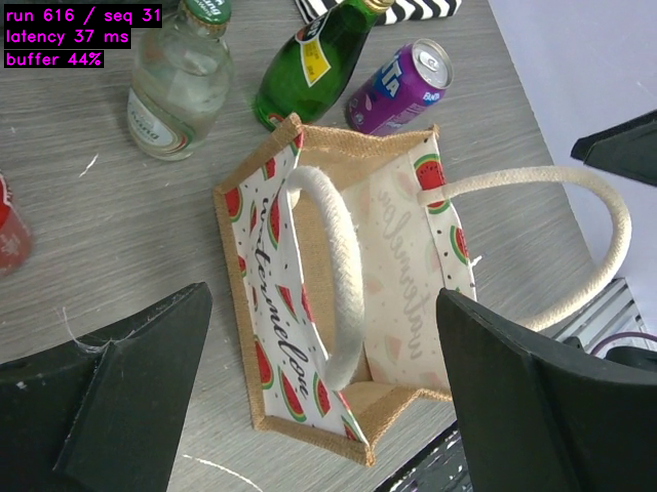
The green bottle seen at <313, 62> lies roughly nine inches from the fingertips.
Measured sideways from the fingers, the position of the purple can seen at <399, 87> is three inches right.
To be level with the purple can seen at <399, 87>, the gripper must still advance eleven inches.
